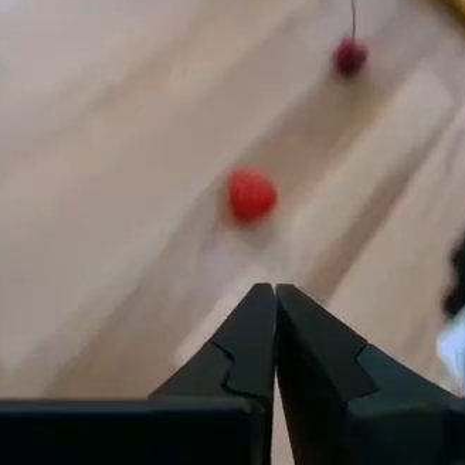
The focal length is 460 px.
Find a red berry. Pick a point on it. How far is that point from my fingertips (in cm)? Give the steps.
Where the fingertips would meet: at (282, 308), depth ~ 11.0 cm
Red berry: at (251, 187), depth ~ 22.7 cm
Ahead = object depth - fingertip depth = 22.7 - 11.0 = 11.7 cm
Right of the fingertips ~ -0.4 cm
Down from the fingertips ~ -3.9 cm
Straight-line distance = sqrt(ahead**2 + right**2 + down**2) = sqrt(11.7**2 + (-0.4)**2 + (-3.9)**2) = 12.3 cm
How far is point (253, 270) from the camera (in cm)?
23.6
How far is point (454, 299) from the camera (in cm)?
27.5
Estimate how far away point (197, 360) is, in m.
0.07
